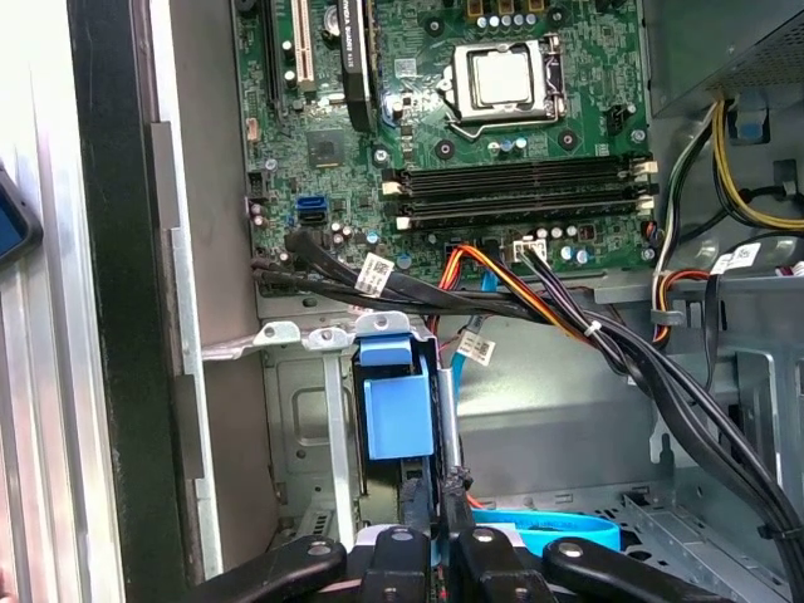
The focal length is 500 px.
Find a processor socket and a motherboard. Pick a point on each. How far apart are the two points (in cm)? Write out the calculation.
Processor socket: at (498, 84), depth ≈ 29.8 cm
Motherboard: at (415, 128), depth ≈ 30.2 cm
Difference in the image plane ≈ 5.6 cm
Depth difference = 30.2 - 29.8 = 0.4 cm
Total distance = sqrt(difference in the image plane^2 + depth difference^2) = sqrt(5.6^2 + 0.4^2) = 5.6 cm
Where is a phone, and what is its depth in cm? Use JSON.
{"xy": [20, 229], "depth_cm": 30.1}
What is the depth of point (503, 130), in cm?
30.2
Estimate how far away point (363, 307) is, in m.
0.244
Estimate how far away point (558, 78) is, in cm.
30.2
